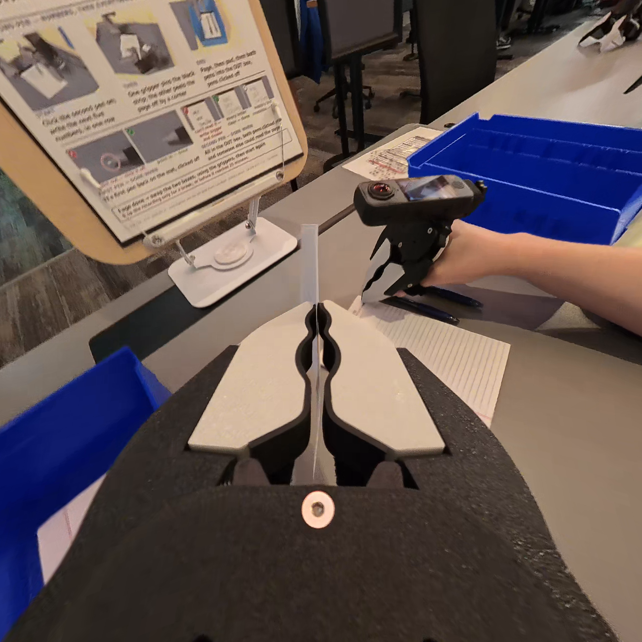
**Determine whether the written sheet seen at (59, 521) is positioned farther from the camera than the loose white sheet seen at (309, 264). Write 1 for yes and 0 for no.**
1

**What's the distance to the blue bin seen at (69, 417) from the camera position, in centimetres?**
28.1

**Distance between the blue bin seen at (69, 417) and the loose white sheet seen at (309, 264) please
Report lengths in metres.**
0.325

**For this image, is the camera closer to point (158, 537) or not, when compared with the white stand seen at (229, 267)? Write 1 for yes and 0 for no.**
1

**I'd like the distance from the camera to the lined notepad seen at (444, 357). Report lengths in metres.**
0.331

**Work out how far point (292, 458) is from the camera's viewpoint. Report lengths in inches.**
2.9

